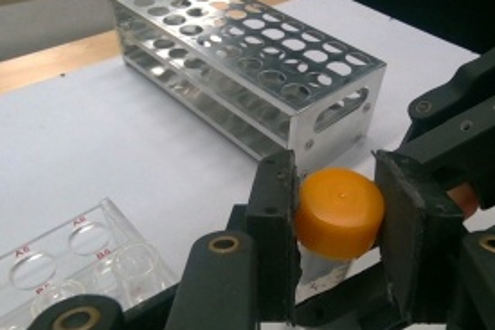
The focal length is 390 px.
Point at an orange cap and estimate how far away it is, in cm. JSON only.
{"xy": [339, 215], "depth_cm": 9.1}
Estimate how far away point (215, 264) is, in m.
0.07
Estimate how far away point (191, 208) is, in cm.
27.8
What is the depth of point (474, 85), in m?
0.12
